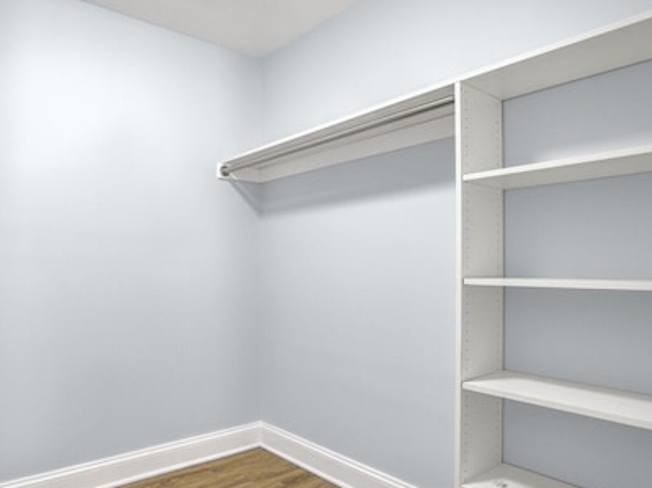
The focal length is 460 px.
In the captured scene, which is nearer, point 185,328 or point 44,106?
point 44,106

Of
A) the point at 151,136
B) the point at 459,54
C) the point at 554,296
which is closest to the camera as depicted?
the point at 554,296

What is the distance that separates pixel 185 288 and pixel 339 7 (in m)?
1.84

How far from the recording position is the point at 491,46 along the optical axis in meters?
2.09

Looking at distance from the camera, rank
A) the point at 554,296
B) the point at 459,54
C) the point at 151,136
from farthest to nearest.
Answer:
the point at 151,136
the point at 459,54
the point at 554,296

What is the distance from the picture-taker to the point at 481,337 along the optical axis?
1849 mm

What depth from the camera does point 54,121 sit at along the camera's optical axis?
2.27 m

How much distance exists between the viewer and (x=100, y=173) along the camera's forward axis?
2.42 metres

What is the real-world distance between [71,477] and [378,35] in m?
2.84

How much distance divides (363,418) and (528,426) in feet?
2.88

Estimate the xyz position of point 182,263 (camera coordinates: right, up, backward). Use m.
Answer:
(-0.90, -0.13, -2.73)

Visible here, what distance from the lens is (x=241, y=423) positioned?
2962mm

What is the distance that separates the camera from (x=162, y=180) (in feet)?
8.78

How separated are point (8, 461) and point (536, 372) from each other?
8.02ft

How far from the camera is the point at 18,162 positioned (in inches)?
84.4

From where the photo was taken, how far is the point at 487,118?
1.92 meters

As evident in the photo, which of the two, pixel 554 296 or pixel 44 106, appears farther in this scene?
pixel 44 106

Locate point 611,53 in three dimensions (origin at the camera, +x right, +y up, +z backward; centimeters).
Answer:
(88, 59, -161)

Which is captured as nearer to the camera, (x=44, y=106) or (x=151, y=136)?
(x=44, y=106)

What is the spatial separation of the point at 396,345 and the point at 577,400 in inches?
36.4

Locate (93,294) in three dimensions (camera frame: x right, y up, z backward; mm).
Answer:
(-1279, -281, -2353)

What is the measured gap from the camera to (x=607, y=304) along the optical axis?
1.74m

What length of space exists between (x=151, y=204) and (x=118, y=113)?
540 mm
